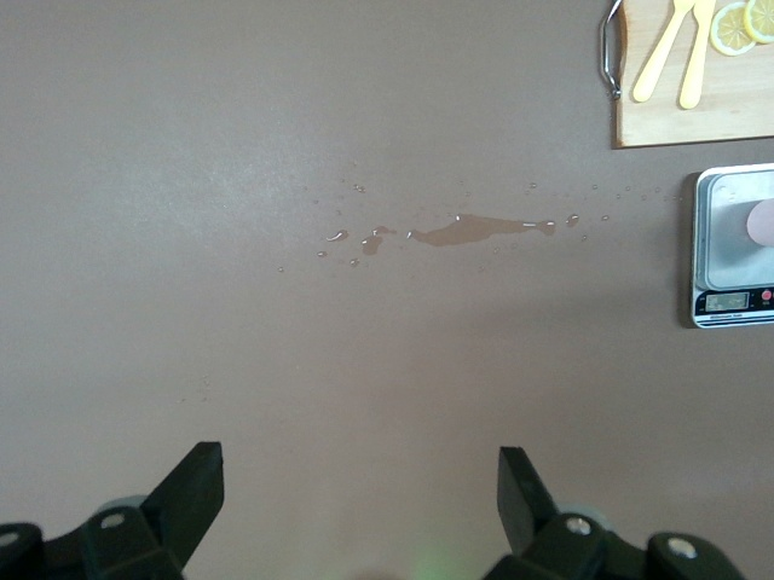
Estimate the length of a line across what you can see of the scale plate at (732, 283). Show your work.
Physical span ≈ 20.0 cm
Edge pixels: (732, 167), (732, 324)
Span in the image = 324 − 167 = 157 px
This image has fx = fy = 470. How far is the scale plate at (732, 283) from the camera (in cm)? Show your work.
Depth = focal length × physical span / span in the image = 470 × 20.0 / 157 = 59.9 cm
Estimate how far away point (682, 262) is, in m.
0.612
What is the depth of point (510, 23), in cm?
55.8
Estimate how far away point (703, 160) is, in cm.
58.8
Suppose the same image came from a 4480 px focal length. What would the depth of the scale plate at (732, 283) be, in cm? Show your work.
Depth = focal length × physical span / span in the image = 4480 × 20.0 / 157 = 570.7 cm
